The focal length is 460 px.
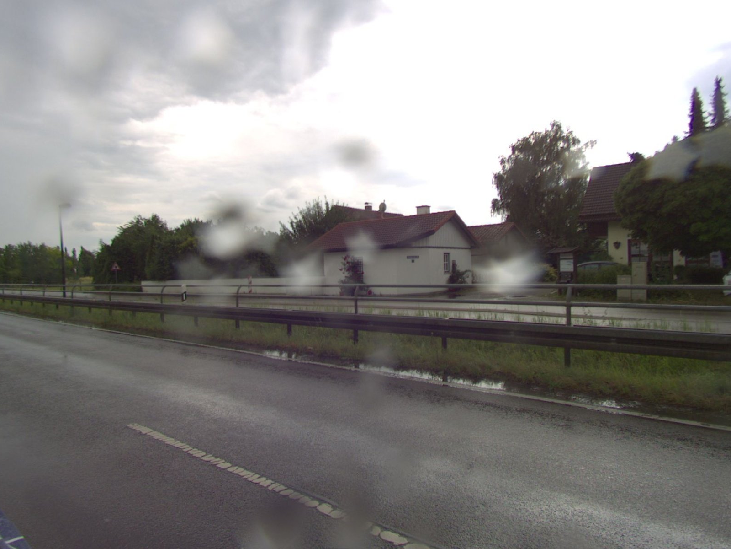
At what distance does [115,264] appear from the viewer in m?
42.9

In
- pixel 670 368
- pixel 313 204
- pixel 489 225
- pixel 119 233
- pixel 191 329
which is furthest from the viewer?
pixel 119 233

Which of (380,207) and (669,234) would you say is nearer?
(669,234)

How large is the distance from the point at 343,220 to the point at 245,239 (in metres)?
7.51

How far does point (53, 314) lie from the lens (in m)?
19.3

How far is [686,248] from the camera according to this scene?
21740mm

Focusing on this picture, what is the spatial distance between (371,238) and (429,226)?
3603mm

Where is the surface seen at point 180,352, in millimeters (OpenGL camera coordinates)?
(-5188, -2144, -12518)

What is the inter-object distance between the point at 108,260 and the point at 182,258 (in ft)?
50.6

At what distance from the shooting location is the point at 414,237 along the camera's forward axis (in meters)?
25.1

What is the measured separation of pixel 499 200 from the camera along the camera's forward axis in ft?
186

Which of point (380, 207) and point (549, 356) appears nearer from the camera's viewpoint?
point (549, 356)

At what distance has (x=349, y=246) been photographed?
27.0 metres

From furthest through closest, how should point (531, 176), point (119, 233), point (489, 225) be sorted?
point (531, 176) > point (119, 233) > point (489, 225)

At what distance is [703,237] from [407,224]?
554 inches

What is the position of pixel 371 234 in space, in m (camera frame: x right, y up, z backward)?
(0.36, 2.41, -28.02)

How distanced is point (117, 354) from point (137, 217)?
45009 mm

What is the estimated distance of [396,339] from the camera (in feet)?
30.8

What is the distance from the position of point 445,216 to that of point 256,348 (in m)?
19.0

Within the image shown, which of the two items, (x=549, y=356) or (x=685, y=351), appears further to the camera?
(x=549, y=356)

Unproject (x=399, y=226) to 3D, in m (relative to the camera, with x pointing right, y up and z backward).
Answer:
(2.02, 2.83, -27.80)

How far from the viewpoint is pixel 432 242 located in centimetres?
2610

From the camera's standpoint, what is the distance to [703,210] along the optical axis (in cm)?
1786
